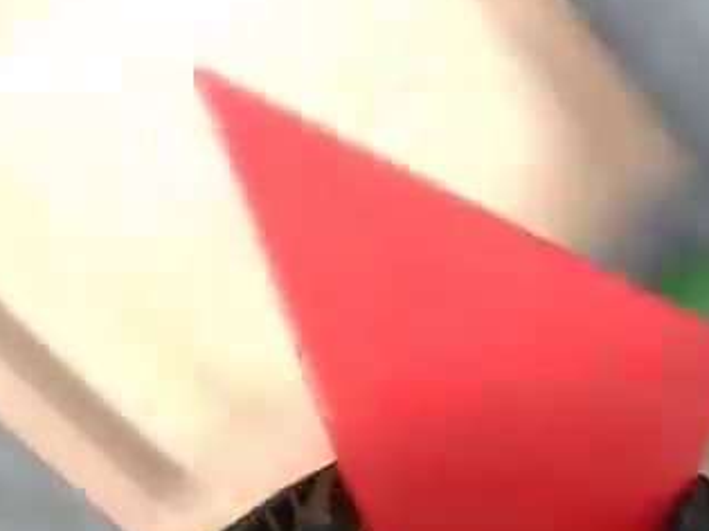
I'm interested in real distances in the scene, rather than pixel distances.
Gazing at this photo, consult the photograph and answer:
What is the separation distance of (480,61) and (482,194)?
23mm

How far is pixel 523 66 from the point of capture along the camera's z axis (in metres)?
0.171

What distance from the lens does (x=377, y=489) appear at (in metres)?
0.103

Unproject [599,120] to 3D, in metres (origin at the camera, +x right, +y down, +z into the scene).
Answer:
(0.041, -0.024, 0.170)

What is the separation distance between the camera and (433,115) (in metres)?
0.176

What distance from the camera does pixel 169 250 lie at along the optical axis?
7.29 inches

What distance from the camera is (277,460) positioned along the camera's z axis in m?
0.195

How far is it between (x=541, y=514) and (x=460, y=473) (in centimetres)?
1.2

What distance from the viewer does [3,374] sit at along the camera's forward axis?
0.188 meters

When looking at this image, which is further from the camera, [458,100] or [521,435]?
[458,100]

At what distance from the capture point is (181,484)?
0.191 meters

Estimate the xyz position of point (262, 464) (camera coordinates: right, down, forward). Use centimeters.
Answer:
(-1.8, 3.8, 19.5)

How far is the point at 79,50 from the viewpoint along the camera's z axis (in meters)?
0.176

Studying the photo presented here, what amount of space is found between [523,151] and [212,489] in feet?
0.279

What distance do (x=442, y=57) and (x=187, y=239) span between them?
0.180 feet

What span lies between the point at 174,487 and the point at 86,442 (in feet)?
0.058

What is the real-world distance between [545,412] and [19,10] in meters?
0.116

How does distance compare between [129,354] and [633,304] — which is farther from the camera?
[129,354]

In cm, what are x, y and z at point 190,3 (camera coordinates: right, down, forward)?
(-2.6, -4.2, 17.2)

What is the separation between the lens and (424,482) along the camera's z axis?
0.344ft
